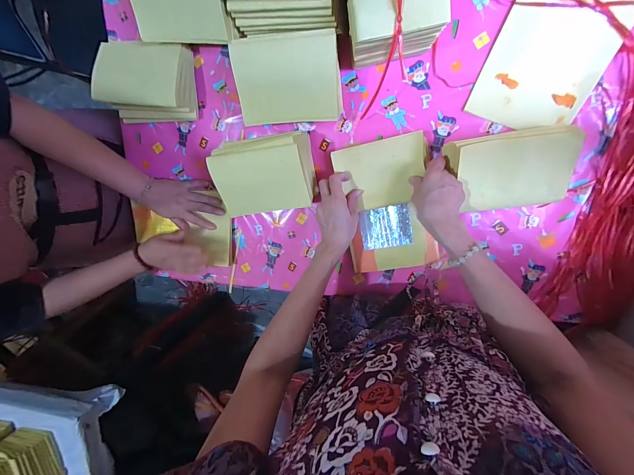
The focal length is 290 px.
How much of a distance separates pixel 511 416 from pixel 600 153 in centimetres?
47.5

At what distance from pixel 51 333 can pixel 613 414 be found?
1827 mm

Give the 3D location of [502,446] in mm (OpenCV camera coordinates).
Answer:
(129, 146, 199)

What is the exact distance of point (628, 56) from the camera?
426 mm

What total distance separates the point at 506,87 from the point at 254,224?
0.51m

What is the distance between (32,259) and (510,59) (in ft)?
2.94

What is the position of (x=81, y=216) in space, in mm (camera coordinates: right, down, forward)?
(-486, -44, 590)

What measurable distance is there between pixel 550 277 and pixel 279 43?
2.028ft

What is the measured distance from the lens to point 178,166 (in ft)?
1.97

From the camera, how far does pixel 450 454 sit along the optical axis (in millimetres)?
205

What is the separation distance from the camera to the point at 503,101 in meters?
0.47

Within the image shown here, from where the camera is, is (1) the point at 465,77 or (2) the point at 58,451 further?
(2) the point at 58,451

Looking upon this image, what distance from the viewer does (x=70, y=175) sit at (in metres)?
0.55

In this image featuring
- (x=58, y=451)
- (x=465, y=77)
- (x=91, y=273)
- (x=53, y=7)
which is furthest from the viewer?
(x=53, y=7)

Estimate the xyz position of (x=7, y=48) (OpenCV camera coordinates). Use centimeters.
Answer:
(-89.0, -54.5, 82.2)

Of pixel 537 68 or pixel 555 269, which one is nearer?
pixel 537 68

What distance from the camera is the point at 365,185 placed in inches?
20.62

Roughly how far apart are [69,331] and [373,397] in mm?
1676

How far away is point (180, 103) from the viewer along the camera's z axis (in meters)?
0.52

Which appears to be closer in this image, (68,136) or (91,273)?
(68,136)

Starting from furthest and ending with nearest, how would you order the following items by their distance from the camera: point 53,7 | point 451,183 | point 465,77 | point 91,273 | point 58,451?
point 53,7
point 58,451
point 91,273
point 465,77
point 451,183

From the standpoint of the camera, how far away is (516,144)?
16.35 inches

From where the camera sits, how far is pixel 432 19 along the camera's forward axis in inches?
14.42
